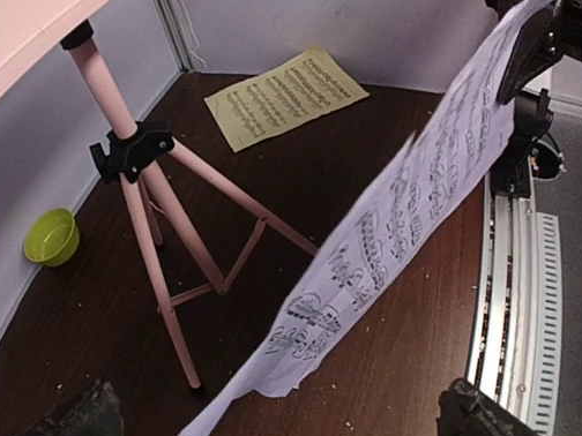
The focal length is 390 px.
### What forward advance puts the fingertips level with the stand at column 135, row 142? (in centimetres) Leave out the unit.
22.1

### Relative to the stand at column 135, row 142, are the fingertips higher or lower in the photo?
Lower.

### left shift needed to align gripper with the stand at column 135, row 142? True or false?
True.

